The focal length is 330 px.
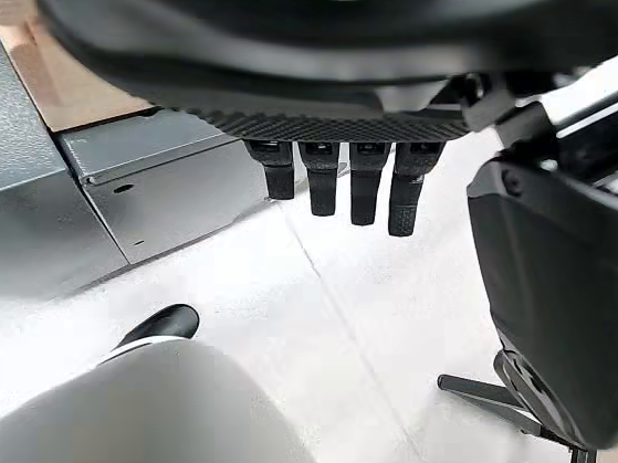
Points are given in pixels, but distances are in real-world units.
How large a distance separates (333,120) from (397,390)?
0.724 m

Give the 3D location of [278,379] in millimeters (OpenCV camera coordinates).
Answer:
(-54, 263, 592)

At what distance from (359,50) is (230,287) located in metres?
0.618

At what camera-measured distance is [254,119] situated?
81 millimetres

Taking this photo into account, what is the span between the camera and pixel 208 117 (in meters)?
0.071

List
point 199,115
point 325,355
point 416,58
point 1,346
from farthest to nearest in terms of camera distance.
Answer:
point 325,355, point 1,346, point 199,115, point 416,58

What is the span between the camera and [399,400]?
67.0 centimetres

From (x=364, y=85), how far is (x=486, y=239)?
0.042 m

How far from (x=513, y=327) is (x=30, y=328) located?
615 millimetres

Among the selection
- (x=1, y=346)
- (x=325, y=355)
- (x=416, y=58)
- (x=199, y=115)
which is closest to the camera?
(x=416, y=58)

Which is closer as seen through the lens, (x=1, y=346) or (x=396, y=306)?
(x=1, y=346)

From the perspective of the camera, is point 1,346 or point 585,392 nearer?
point 585,392

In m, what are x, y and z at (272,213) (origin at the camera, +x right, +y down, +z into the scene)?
(-0.079, -0.039, 0.751)

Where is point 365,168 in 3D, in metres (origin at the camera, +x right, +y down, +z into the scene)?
(0.025, -0.027, 0.145)

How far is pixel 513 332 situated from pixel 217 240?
2.029ft

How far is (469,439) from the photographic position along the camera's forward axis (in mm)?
685

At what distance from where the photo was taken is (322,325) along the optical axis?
678 mm

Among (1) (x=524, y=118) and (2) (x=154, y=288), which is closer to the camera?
(1) (x=524, y=118)

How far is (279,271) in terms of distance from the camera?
27.37 inches

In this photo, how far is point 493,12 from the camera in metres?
0.040

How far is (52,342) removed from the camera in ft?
1.628

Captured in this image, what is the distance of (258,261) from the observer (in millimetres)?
677

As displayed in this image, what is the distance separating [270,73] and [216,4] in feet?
0.035
